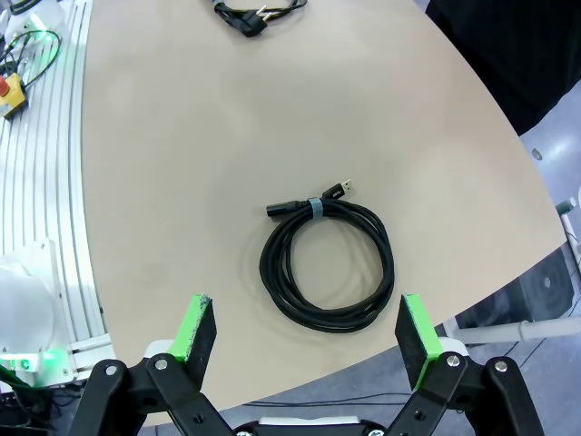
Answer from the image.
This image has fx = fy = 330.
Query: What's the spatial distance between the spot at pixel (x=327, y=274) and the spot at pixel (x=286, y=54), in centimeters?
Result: 30.9 cm
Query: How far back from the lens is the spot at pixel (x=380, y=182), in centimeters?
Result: 36.5 cm
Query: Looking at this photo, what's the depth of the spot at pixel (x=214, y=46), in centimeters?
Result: 42.3 cm
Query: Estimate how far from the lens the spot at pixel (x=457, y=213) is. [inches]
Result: 14.1 in
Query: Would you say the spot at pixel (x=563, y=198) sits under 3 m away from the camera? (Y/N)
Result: Y
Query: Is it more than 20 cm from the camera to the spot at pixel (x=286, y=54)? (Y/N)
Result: Y
